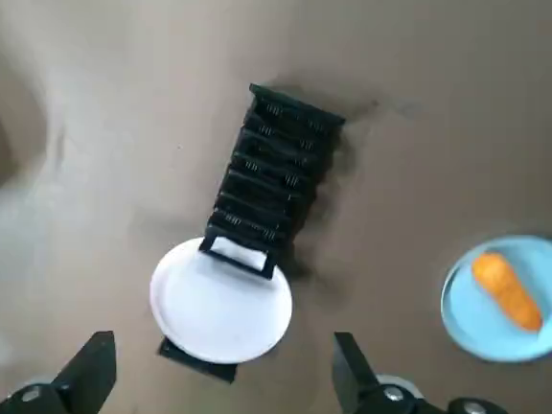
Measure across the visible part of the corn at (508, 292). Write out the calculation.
Actual size ≈ 4.0 cm
Endpoints: (497, 302), (521, 283)
Size in pixels = √((521 − 497)² + (302 − 283)²) = 31 px
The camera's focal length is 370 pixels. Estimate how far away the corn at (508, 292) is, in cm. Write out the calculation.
Depth = focal length × actual size ÷ size in pixels = 370 × 4.0 ÷ 31 = 47.7 cm
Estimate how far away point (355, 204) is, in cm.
52.5
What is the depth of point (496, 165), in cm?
48.8
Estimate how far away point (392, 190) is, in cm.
51.3
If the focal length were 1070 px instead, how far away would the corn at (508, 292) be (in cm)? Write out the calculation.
Depth = focal length × actual size ÷ size in pixels = 1070 × 4.0 ÷ 31 = 138.1 cm
